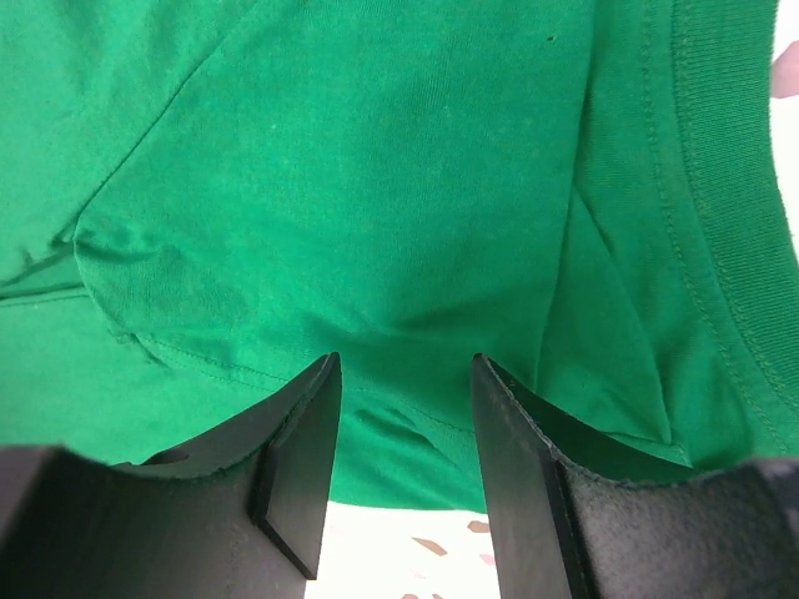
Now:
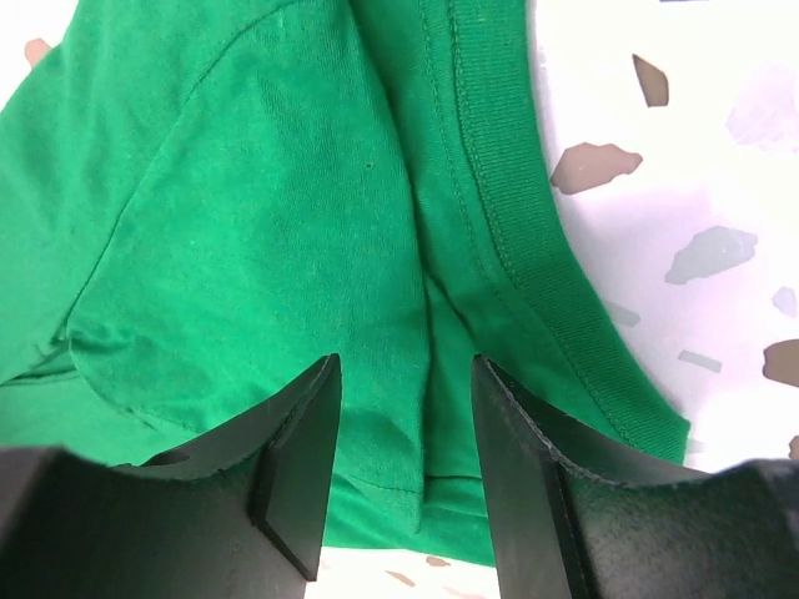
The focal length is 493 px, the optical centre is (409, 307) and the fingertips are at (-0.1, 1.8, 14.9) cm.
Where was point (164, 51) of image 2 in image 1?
out of view
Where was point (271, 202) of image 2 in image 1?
[414, 73]
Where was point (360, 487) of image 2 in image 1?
[432, 435]
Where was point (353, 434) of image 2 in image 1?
[435, 371]
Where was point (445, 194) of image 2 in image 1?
[626, 87]
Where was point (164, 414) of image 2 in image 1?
[180, 345]
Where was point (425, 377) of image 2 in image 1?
[546, 307]
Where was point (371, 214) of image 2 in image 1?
[531, 102]
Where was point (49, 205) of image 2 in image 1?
[82, 60]
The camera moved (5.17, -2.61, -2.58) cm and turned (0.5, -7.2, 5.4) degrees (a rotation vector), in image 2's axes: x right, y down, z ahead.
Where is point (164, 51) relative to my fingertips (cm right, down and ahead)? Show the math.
In image 1: out of view, so can't triangulate
Depth by eye ~ 13.7 cm
Right of the camera = (x - centre x) * depth / focal length = (164 - 409) * 13.7 / 493 = -6.8 cm
Down from the camera = (y - centre y) * depth / focal length = (51 - 307) * 13.7 / 493 = -7.1 cm
Offset = (right, down, depth) - fingertips = (-6.8, -7.1, 13.7) - (-0.1, 1.8, 14.9) = (-6.7, -8.9, -1.2) cm
Between the fingers? no
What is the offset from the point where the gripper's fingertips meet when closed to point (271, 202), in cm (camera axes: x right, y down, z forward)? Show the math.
In image 1: (414, 73)
Lens distortion: small
Without the rotation = (414, 73) rotated by (-0.5, 7.2, -5.4) degrees = (454, 74)
Parallax in x = 454 - 271 = 183 px
Pixels from centre = 454 - 409 = 45 px
Depth = (focal length * move right - pixels from centre * move ahead) / parallax = (493 * 5.17 - 45 * (-2.58)) / 183 = (2548.81 - (-116.1)) / 183 = 2664.91 / 183 = 14.6 cm
Right of the camera = (x - centre x) * depth / focal length = (271 - 409) * 14.6 / 493 = -4.1 cm
Down from the camera = (y - centre y) * depth / focal length = (202 - 307) * 14.6 / 493 = -3.1 cm
Offset = (right, down, depth) - fingertips = (-4.1, -3.1, 14.6) - (-0.1, 1.8, 14.9) = (-4.0, -4.9, -0.3) cm
Between the fingers? no
